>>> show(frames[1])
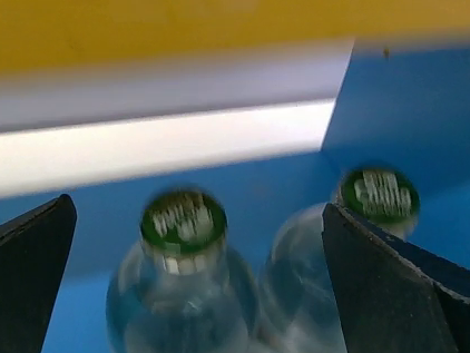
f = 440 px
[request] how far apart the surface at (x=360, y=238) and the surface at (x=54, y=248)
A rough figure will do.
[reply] roughly 9 centimeters
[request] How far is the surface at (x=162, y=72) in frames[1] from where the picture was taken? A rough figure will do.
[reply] roughly 39 centimeters
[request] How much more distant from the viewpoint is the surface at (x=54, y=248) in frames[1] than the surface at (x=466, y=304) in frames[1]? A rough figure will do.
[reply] roughly 6 centimeters
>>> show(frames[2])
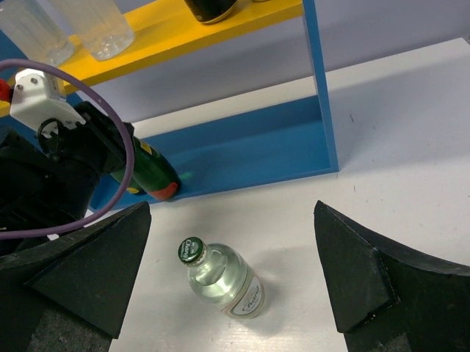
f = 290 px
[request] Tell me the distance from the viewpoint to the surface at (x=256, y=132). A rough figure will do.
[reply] roughly 59 centimeters
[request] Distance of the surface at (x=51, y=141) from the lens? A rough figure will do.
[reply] roughly 35 centimeters
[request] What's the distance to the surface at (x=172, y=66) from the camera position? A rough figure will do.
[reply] roughly 67 centimeters
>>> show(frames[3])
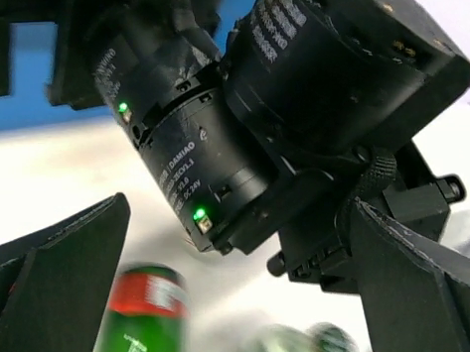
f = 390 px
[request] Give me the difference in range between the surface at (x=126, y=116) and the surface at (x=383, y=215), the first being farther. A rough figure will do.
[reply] roughly 4 centimeters
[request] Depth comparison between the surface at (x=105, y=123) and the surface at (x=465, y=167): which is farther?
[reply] the surface at (x=105, y=123)
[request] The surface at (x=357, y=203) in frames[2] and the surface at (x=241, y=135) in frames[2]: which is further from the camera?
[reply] the surface at (x=241, y=135) in frames[2]
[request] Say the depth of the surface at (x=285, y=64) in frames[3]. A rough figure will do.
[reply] roughly 11 centimeters
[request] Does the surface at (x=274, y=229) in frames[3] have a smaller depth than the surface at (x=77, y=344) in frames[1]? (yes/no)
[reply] yes
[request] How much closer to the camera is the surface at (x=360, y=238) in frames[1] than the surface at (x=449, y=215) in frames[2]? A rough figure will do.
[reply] 26 centimeters
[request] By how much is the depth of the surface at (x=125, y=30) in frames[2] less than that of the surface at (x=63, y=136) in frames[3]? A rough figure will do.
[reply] 8 centimeters
